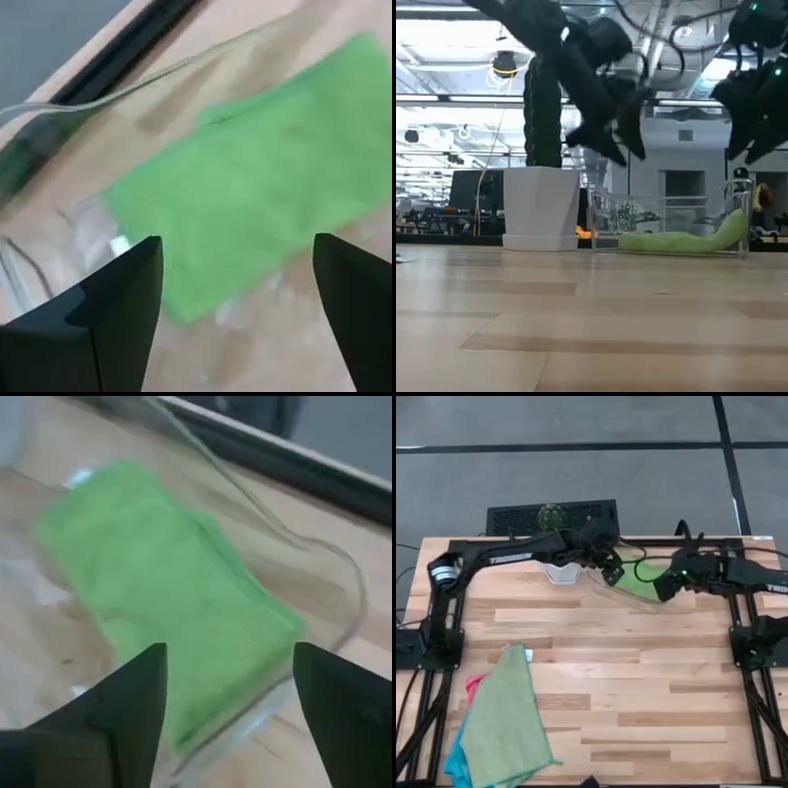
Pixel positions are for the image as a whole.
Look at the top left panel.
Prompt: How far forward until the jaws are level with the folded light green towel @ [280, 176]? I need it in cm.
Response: 15.5

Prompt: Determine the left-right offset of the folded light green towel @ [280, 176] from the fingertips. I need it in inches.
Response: right: 1.7

